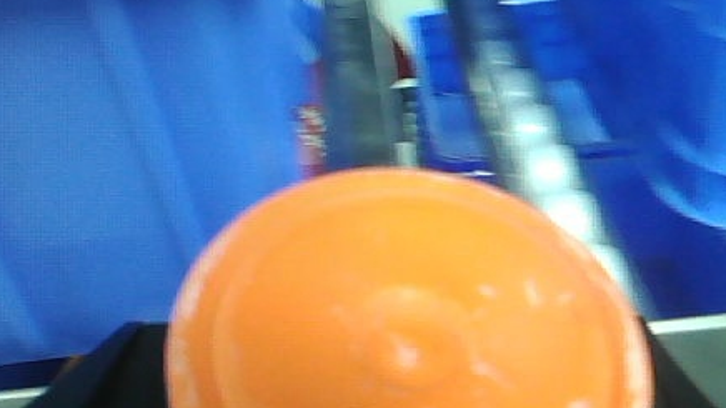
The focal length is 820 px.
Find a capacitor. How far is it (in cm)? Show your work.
Location: (407, 358)
Endpoints: (165, 371), (650, 371)
Size in pixels = 650 - 165 = 485 px
True size ~ 4.8 cm
Distance = focal length * true size / size in pixels = 820 * 4.8 / 485 = 8.1 cm
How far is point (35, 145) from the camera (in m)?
0.242
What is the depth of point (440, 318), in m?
0.082
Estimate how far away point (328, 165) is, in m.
0.366
